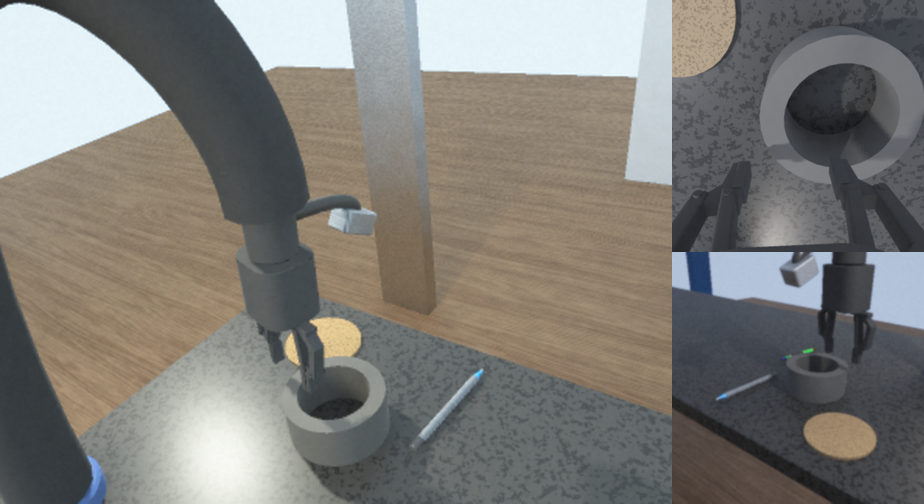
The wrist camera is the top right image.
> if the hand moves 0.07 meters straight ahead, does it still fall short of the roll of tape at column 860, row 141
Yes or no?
no
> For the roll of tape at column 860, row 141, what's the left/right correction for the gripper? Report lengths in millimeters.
right by 57 millimeters
